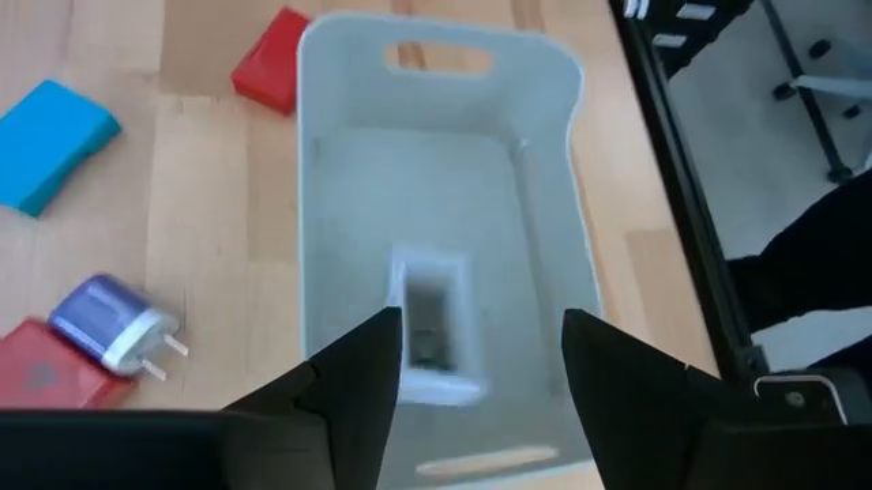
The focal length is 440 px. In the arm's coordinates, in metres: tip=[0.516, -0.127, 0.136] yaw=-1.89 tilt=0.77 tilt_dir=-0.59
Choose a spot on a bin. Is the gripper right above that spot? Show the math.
Bin: pixel (545, 178)
Where the gripper would land: (395, 381)
Gap right in the image ~ 0.076 m
Gap up in the image ~ 0.110 m
Image right, in the arm's axes = (cos(yaw), sin(yaw)) = (cos(-1.89), sin(-1.89)) = (-0.314, -0.949)
Image up, in the arm's axes = (-sin(yaw), cos(yaw)) = (0.949, -0.314)
Move = gap right * image right + gap up * image up = 0.076 * (-0.314, -0.949) + 0.110 * (0.949, -0.314) = (0.081, -0.107) m
New position = tip + move = (0.516, -0.127) + (0.081, -0.107) = (0.597, -0.234) m
Length of the move = sqrt(0.081**2 + (-0.107)**2) = 0.134 m
Lined up (within 0.02 m)? 0.134 >= 0.02, so no
